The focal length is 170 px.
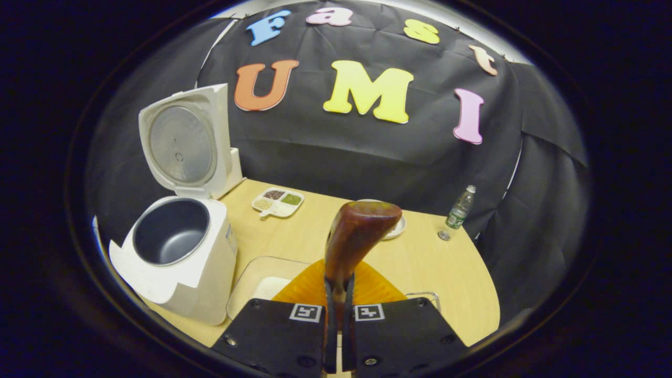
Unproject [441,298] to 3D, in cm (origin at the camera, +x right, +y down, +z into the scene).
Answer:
(25.7, 29.5, 27.1)

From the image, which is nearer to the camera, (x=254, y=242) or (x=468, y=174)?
(x=254, y=242)

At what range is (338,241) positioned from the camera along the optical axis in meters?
0.081

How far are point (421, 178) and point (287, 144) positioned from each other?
0.622 metres

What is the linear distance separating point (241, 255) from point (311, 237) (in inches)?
8.09

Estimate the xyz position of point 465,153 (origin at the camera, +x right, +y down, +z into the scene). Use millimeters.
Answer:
(612, -209, 610)

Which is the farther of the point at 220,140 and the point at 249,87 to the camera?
the point at 249,87

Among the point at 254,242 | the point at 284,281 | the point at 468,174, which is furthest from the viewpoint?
the point at 468,174

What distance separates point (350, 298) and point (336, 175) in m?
0.678

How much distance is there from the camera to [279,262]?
0.352 meters

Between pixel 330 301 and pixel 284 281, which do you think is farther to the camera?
pixel 284 281

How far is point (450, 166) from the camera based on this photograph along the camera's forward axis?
651 millimetres

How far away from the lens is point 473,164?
62.1cm

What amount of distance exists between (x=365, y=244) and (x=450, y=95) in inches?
33.55

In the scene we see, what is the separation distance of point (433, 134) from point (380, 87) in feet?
1.053

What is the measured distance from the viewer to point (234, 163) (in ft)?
1.913

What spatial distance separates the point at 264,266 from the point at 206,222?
178 millimetres

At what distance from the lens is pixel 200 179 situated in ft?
0.849

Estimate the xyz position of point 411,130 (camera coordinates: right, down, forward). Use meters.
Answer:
(0.315, -0.295, 0.618)

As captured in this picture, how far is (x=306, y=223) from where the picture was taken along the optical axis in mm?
510

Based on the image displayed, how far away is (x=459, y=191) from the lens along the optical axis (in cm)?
69.4

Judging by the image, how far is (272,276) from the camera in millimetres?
300

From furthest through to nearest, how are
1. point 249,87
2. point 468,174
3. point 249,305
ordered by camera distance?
point 468,174, point 249,87, point 249,305
